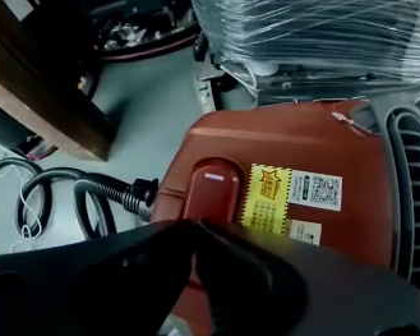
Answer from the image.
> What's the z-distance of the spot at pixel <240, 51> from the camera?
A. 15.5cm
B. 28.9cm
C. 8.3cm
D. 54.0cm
B. 28.9cm
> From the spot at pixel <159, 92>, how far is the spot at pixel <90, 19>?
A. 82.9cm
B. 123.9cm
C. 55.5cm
C. 55.5cm
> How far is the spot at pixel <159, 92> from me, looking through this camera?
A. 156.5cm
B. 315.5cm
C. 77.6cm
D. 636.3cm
C. 77.6cm
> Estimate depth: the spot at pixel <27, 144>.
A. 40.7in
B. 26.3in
B. 26.3in
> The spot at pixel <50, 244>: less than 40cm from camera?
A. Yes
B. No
B. No
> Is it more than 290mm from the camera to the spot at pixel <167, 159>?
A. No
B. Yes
B. Yes
